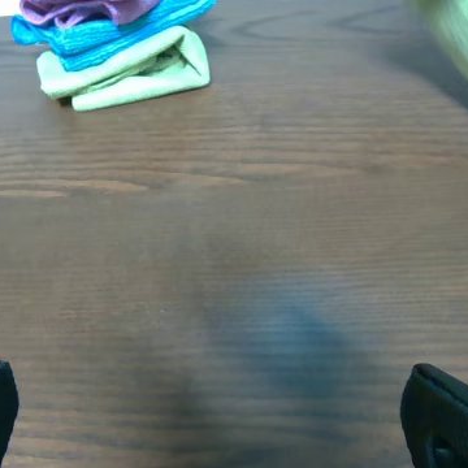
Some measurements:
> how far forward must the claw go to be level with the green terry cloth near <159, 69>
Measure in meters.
Looking down the gripper's axis, the fingertips are behind the green terry cloth near <159, 69> by 0.349 meters.
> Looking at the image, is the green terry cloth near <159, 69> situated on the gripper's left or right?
Measured against the claw, the green terry cloth near <159, 69> lies left.
